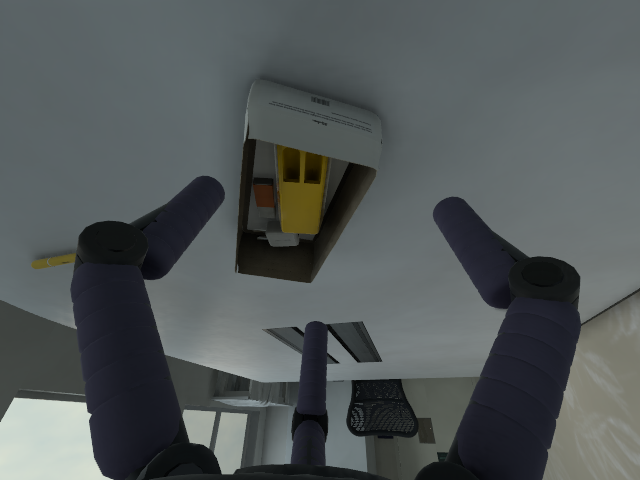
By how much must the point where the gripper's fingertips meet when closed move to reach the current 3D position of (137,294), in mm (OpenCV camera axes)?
(-44, 7, -68)

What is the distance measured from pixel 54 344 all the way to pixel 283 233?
207.4 centimetres

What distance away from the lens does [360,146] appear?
0.706 ft

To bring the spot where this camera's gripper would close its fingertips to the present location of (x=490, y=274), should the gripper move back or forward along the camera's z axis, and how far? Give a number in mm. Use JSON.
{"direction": "back", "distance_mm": 55}

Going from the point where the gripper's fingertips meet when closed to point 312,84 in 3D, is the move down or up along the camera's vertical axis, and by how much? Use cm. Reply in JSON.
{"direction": "up", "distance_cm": 14.0}

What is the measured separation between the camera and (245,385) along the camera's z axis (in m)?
3.30

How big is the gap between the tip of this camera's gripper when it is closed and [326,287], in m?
0.45

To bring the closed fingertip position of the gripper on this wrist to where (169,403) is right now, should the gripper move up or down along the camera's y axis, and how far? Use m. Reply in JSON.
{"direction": "down", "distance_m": 0.026}

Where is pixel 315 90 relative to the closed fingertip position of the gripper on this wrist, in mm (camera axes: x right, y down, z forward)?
(-6, -137, 104)

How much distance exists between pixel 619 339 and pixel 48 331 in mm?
2526

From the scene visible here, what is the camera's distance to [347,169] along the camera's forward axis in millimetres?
305

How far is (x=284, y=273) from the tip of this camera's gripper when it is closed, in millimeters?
262

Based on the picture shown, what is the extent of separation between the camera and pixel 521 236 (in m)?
0.41

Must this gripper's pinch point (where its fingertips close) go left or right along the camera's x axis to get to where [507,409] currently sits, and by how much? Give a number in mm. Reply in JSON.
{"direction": "right", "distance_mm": 34}

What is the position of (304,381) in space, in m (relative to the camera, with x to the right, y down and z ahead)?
(-0.008, 0.070, 0.132)

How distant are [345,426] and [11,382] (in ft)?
10.28

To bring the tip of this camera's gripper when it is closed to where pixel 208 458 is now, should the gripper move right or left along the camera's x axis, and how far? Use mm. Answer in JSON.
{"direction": "left", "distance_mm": 22}

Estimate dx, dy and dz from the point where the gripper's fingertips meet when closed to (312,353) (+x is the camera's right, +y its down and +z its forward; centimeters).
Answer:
(-0.6, 5.4, 1.3)

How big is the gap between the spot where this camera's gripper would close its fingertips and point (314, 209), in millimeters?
175

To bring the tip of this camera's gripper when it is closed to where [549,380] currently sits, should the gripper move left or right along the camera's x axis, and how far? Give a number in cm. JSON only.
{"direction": "right", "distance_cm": 4.3}
